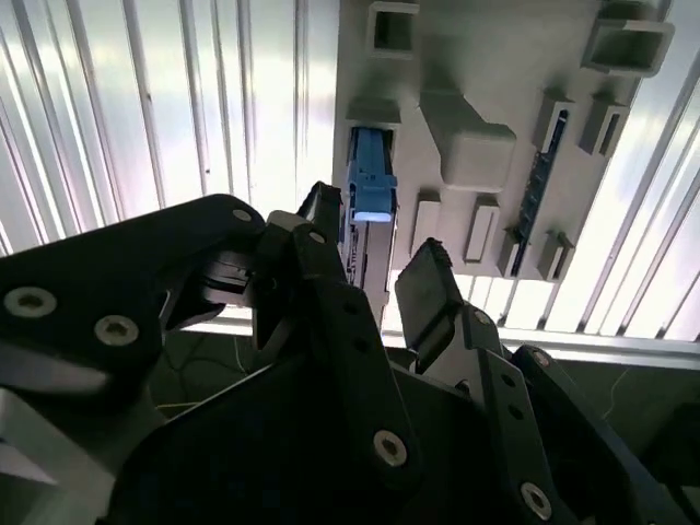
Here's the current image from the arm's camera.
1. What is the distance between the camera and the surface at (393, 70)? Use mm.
305
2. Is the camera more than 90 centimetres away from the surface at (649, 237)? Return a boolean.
false
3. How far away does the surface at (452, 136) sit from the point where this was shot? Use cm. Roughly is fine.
19
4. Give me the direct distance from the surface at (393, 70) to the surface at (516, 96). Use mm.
91
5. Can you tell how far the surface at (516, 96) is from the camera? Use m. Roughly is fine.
0.31
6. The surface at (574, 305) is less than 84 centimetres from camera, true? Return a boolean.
true
